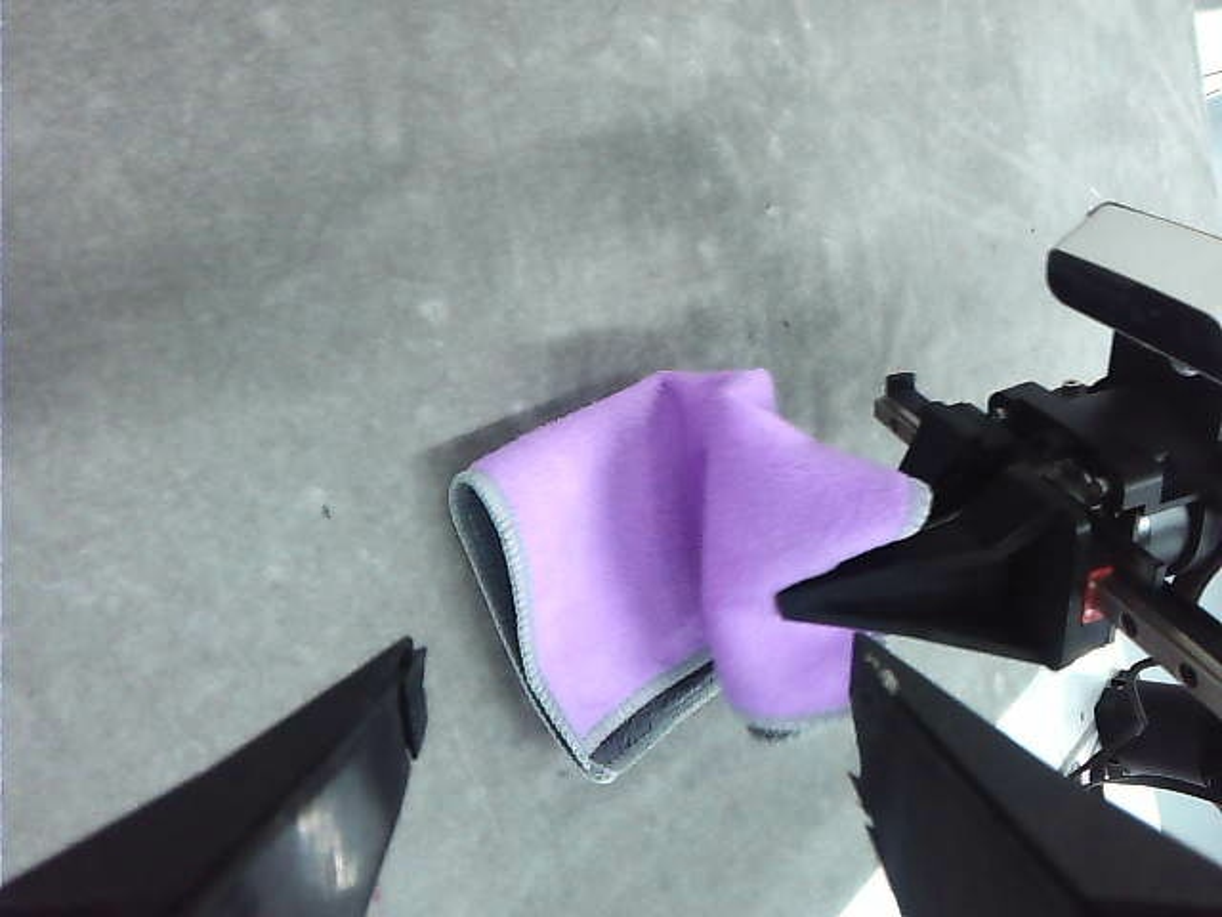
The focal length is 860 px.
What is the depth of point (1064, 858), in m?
0.075
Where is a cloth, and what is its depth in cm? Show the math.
Location: (634, 533)
Opposite edges: (633, 386), (789, 730)
Span in the image = √((789 - 633)² + (730 - 386)²) = 378 px
Actual span ≈ 12.3 cm
Depth = focal length · actual span / span in the image = 860 · 12.3 / 378 = 28.0 cm
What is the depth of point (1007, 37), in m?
0.529
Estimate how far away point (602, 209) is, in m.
0.319
